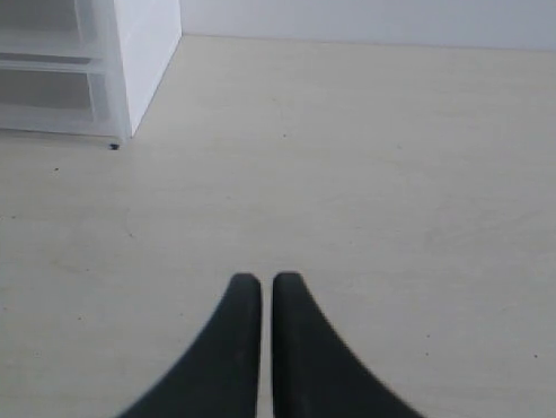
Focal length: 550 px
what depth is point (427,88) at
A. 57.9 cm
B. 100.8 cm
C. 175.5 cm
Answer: A
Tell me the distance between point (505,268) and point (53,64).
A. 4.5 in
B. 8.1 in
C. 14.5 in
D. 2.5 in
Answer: C
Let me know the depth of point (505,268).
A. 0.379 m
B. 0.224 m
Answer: A
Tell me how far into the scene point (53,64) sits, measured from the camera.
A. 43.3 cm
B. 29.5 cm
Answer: A
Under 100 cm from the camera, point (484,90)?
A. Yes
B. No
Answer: A
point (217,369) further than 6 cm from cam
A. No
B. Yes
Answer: B
